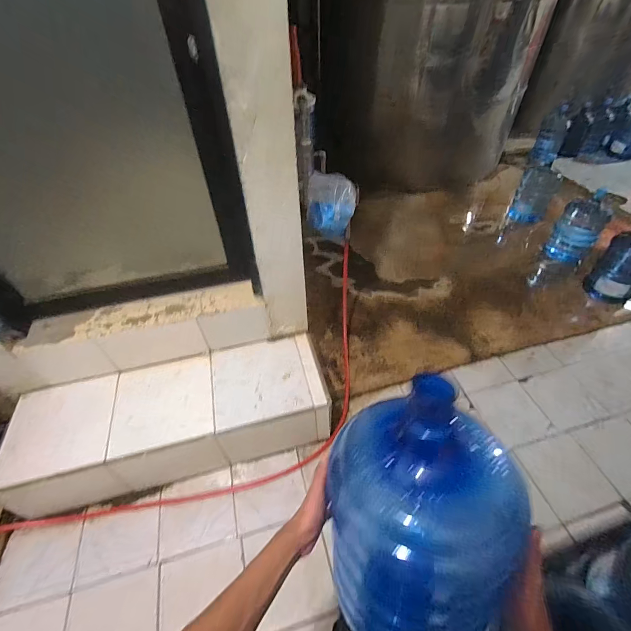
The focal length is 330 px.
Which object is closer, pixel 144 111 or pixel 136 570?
pixel 136 570

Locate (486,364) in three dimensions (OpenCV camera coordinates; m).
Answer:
(0.930, 0.265, 1.792)

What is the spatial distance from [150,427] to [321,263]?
145.9 cm

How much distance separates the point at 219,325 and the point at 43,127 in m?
0.967

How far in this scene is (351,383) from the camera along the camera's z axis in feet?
5.559

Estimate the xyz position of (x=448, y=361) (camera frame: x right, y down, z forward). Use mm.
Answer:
(728, 249, 1802)

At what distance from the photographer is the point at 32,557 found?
1.231 meters

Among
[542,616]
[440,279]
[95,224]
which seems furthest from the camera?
[440,279]

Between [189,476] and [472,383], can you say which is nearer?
[189,476]

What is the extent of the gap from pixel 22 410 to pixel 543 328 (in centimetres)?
260.2

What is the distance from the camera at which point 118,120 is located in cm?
134.9

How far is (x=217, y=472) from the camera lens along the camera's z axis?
56.14 inches

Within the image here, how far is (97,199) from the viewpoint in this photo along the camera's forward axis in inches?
56.17

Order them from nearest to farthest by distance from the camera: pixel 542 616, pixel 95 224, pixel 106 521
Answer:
pixel 542 616, pixel 106 521, pixel 95 224

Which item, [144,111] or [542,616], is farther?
[144,111]

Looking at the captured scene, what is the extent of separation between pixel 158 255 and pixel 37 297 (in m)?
0.529

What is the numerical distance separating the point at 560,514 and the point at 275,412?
49.90 inches

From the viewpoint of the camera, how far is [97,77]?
123.2 cm

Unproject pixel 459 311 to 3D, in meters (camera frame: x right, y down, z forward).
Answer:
(0.890, -0.024, 2.034)

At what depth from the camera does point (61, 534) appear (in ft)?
4.227

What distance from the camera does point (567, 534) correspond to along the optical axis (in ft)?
4.091

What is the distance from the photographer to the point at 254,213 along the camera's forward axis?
109.2 cm

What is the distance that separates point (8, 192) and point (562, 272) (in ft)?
9.658
